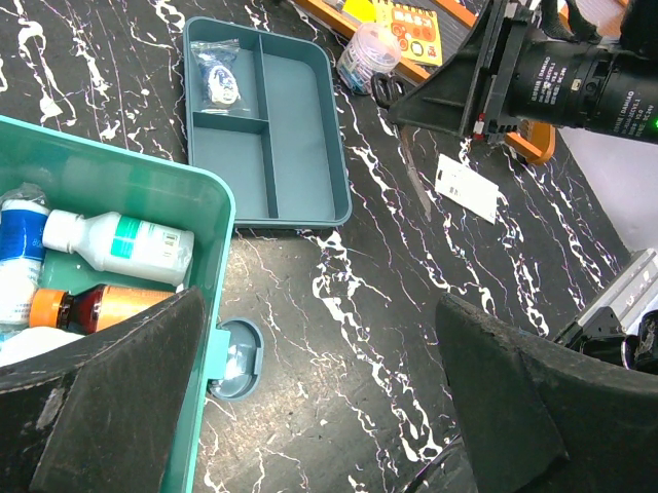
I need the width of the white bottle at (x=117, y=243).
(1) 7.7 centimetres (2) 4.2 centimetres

2

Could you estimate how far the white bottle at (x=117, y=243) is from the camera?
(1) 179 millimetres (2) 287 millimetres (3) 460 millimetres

2

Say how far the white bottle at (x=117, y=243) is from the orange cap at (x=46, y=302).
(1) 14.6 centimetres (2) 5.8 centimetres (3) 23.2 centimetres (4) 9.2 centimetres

2

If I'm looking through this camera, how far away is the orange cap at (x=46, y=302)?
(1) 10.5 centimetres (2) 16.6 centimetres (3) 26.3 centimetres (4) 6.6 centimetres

3

